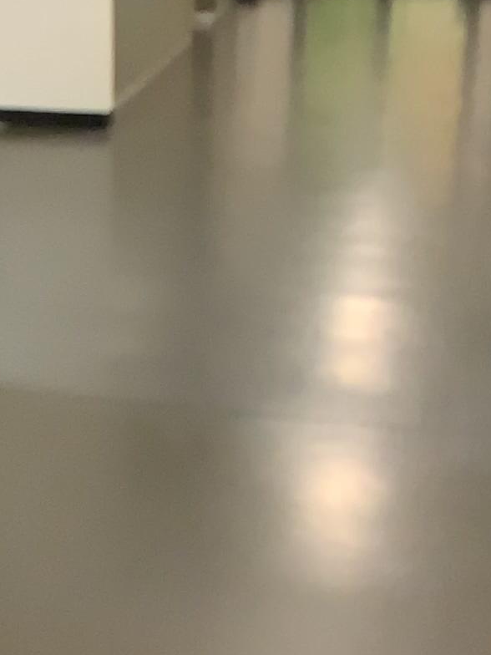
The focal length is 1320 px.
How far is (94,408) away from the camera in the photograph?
3.66 m

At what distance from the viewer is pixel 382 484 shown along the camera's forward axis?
10.8ft

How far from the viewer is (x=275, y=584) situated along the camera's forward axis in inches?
112

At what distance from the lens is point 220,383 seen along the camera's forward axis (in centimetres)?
384

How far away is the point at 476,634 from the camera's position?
8.87 feet

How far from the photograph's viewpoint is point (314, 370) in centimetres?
393
